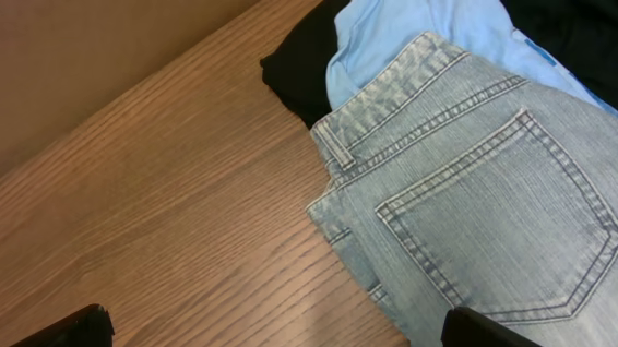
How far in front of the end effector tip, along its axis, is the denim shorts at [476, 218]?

~15.3 cm.

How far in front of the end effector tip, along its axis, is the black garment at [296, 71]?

~28.7 cm.

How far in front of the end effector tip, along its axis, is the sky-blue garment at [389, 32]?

~27.1 cm.

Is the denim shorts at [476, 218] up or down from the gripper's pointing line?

Down.

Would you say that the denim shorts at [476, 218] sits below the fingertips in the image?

No.

